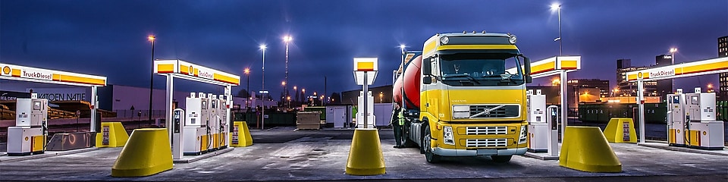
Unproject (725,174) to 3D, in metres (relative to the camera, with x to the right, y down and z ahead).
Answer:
(7.64, 1.77, 9.66)

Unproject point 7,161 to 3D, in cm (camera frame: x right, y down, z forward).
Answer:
(-1002, 197, 1284)

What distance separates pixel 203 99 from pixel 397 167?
6.37 m

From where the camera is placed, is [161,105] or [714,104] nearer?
[714,104]

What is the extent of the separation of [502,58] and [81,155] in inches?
525

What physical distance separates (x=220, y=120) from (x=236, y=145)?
10.5ft

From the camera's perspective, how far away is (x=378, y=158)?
9.81 m

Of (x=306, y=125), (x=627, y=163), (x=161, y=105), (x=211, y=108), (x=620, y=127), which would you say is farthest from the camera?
(x=161, y=105)

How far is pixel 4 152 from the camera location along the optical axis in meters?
15.1

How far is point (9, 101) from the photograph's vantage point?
150 feet

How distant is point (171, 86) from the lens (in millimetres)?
12977

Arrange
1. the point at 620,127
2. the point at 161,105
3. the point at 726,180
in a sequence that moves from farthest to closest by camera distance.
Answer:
1. the point at 161,105
2. the point at 620,127
3. the point at 726,180

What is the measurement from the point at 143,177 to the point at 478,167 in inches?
295

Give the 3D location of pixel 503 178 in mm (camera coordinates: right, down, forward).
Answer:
(2843, 1780, 9289)

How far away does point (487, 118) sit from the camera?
10477mm

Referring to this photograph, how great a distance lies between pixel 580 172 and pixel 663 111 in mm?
37582

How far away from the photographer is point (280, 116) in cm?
4141

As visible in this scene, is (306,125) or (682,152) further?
(306,125)

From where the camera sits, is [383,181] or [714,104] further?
[714,104]

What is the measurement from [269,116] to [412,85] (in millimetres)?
29141

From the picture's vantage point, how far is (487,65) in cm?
1088

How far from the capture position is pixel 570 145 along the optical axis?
1073 centimetres

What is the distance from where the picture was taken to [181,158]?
12.2 m
